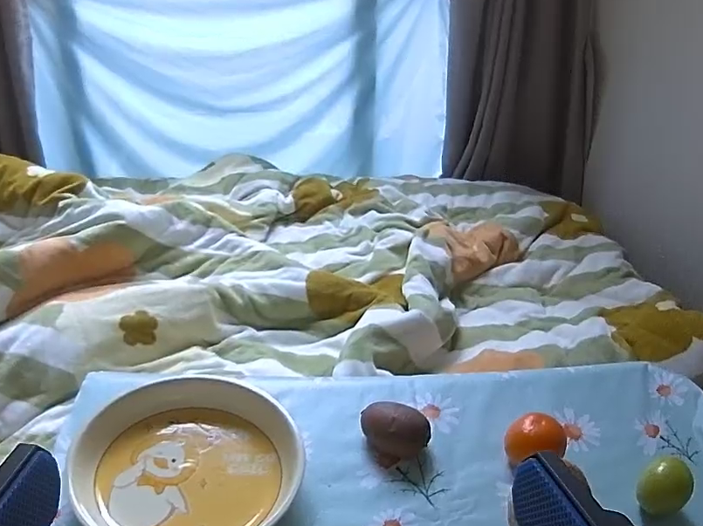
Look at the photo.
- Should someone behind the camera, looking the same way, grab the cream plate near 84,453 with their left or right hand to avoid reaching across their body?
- Left
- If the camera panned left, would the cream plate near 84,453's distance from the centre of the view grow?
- No
